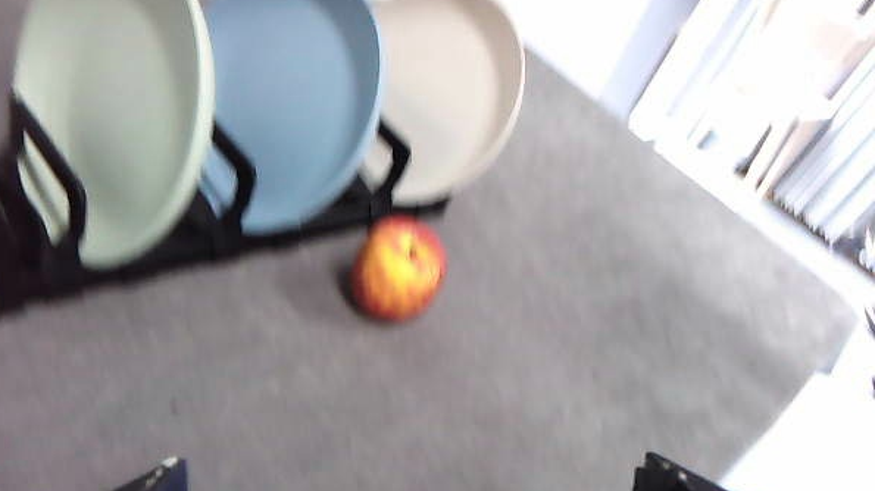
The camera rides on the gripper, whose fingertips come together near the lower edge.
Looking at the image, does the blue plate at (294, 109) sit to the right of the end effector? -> No
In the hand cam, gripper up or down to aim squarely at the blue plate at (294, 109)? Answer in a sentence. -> In the wrist camera frame, the gripper points at the blue plate at (294, 109) by going up.
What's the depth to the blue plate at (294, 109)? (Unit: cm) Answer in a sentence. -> In camera coordinates, the blue plate at (294, 109) has a depth of 51.5cm.
